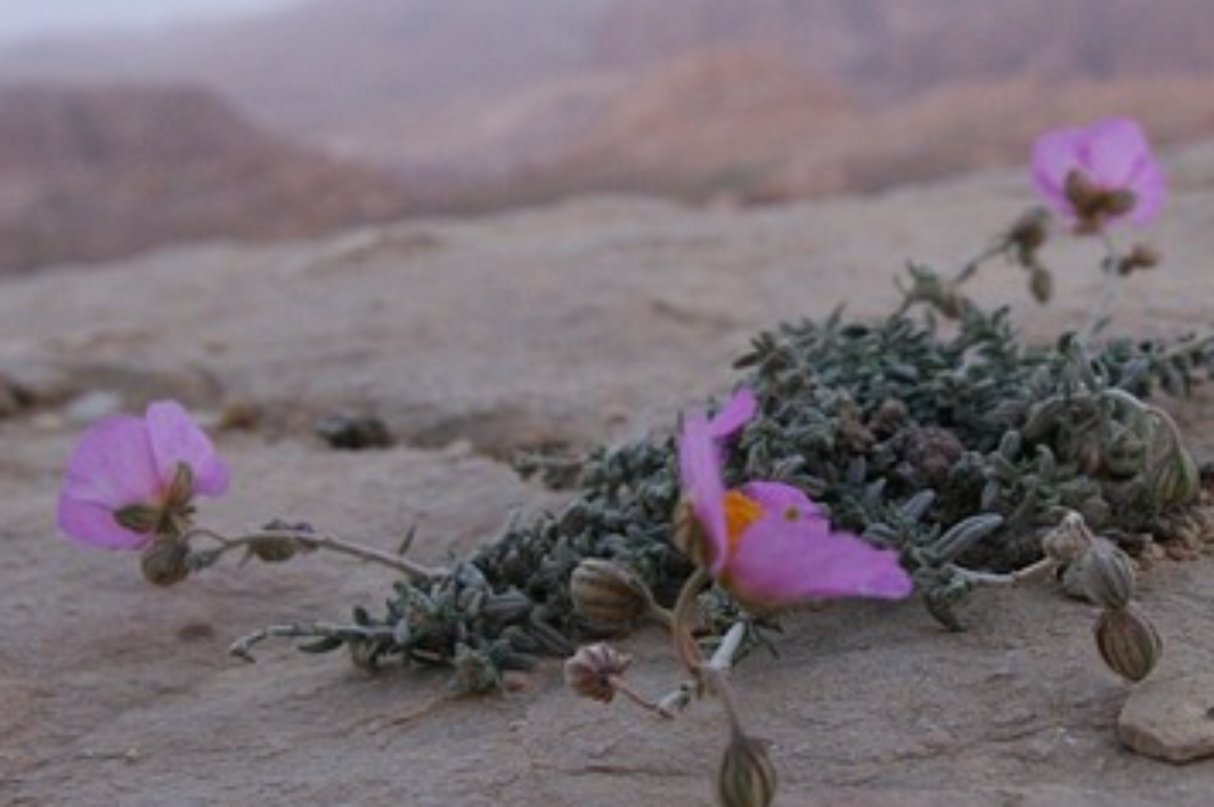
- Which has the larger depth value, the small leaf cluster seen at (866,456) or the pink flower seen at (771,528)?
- The small leaf cluster, it's more distant.
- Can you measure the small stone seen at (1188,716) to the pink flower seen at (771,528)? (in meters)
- Around 0.041 m, point to point.
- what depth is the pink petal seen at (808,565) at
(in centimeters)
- 16.8 cm.
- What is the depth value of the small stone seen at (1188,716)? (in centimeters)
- 18.3 cm.
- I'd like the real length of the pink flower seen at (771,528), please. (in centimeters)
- I make the pink flower seen at (771,528) about 2.1 cm.
